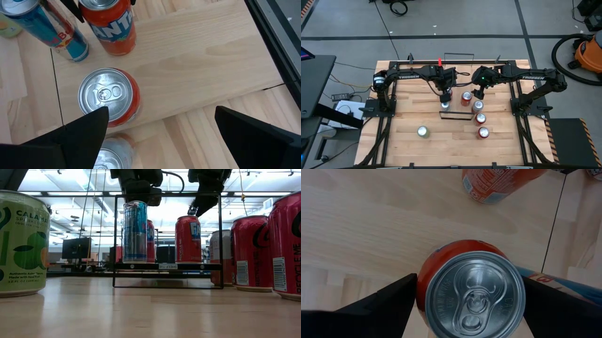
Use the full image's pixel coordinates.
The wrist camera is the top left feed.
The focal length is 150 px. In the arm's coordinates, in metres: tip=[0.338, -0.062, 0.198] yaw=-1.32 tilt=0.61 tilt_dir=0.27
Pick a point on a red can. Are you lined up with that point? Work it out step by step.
Red can: pixel (108, 95)
Going straight down, the gripper lands at: (156, 119)
Error right in the image ≈ -0.052 m
Error up in the image ≈ 0.018 m
Image right, in the arm's axes = (cos(yaw), sin(yaw)) = (cos(-1.32), sin(-1.32)) = (0.248, -0.969)
Image up, in the arm's axes = (-sin(yaw), cos(yaw)) = (0.969, 0.248)
Move = error right * image right + error up * image up = -0.052 * (0.248, -0.969) + 0.018 * (0.969, 0.248) = (0.005, 0.055) m
Goal = tip + move = (0.338, -0.062) + (0.005, 0.055) = (0.343, -0.007) m
Distance to move = sqrt(0.005^2 + 0.055^2) = 0.055 m
Lined up (within 0.02 m)? 0.055 >= 0.02, so no
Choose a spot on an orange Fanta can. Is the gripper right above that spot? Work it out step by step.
Orange Fanta can: pixel (110, 23)
Going straight down, the gripper lands at: (156, 119)
Error right in the image ≈ -0.060 m
Error up in the image ≈ 0.115 m
Image right, in the arm's axes = (cos(yaw), sin(yaw)) = (cos(-1.32), sin(-1.32)) = (0.248, -0.969)
Image up, in the arm's axes = (-sin(yaw), cos(yaw)) = (0.969, 0.248)
Move = error right * image right + error up * image up = -0.060 * (0.248, -0.969) + 0.115 * (0.969, 0.248) = (0.097, 0.087) m
Goal = tip + move = (0.338, -0.062) + (0.097, 0.087) = (0.435, 0.025) m
Distance to move = sqrt(0.097^2 + 0.087^2) = 0.130 m
Lined up (within 0.02 m)? 0.130 >= 0.02, so no
